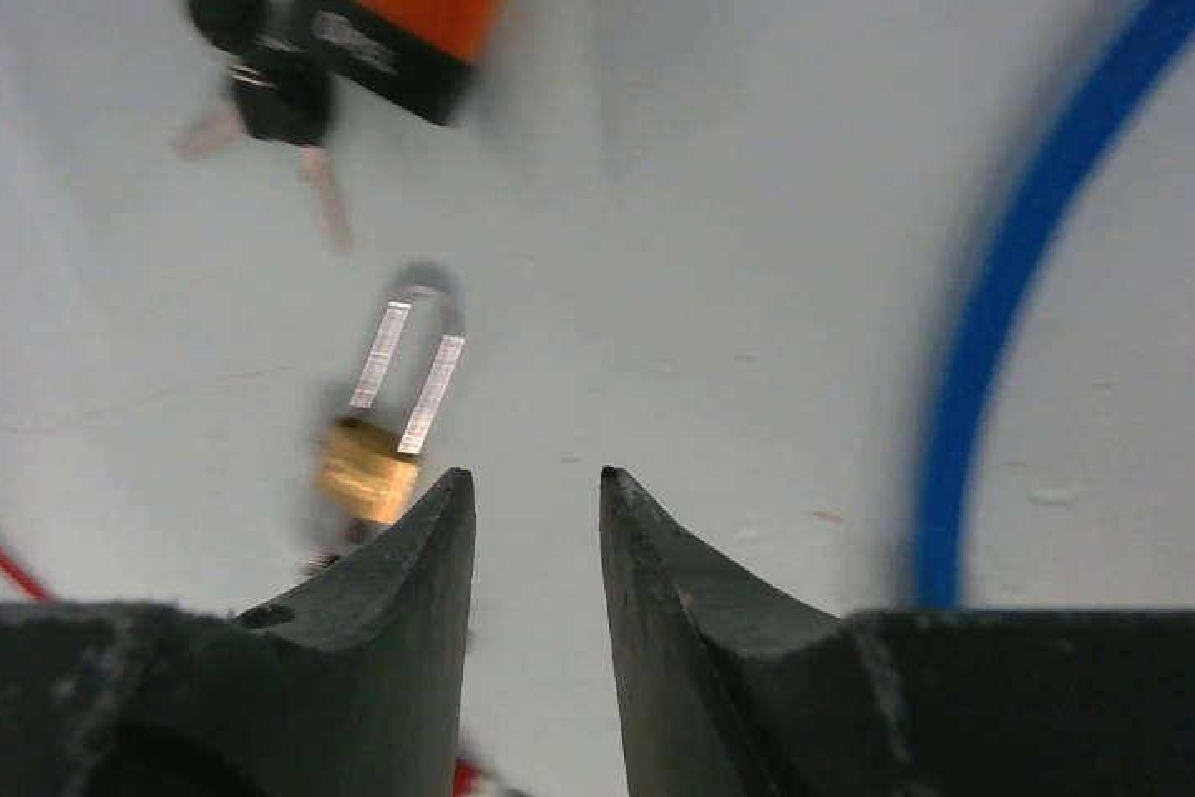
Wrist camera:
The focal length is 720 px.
### the padlock at pixel (370,460), width
Roughly is fine. Say it as you would aloud.
Three centimetres

### between the padlock at pixel (370,460) and the key at pixel (278,108) which is further from camera
The padlock

